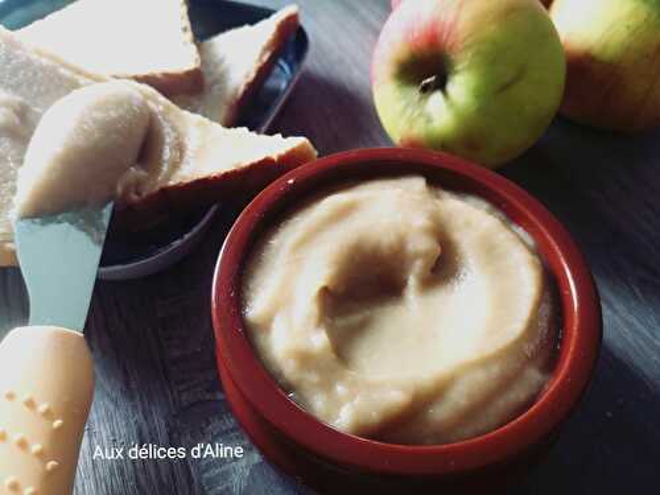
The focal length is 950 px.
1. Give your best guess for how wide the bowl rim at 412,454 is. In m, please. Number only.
0.115
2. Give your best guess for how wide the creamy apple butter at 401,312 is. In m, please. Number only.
0.095
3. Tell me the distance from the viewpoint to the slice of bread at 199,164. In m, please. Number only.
0.359
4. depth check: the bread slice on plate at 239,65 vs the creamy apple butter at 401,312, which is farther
bread slice on plate
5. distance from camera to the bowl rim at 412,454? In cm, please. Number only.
26.3
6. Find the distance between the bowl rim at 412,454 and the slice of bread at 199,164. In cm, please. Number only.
14.9
